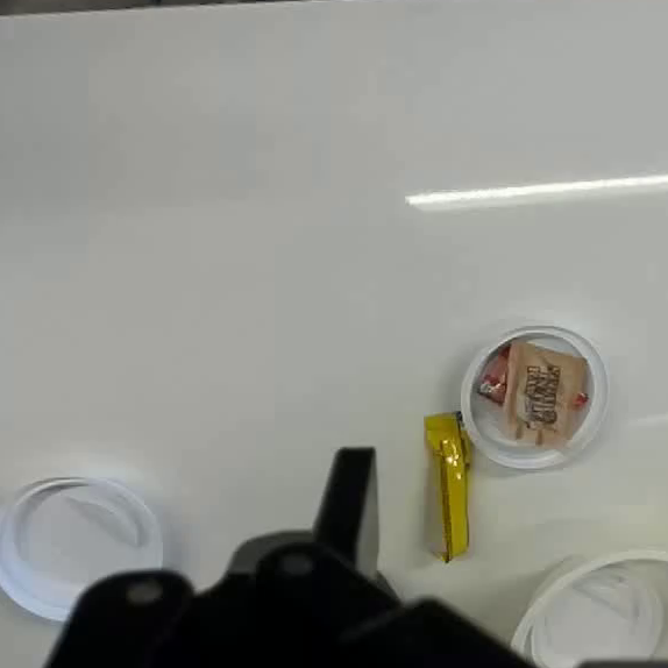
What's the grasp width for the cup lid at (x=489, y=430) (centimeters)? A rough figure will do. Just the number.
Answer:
9
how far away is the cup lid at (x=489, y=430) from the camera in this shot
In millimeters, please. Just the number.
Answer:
533
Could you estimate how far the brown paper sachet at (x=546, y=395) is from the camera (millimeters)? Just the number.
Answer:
509
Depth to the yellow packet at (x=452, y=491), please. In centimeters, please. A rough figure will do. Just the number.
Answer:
52
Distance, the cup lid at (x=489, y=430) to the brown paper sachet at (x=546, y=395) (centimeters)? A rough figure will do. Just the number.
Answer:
5
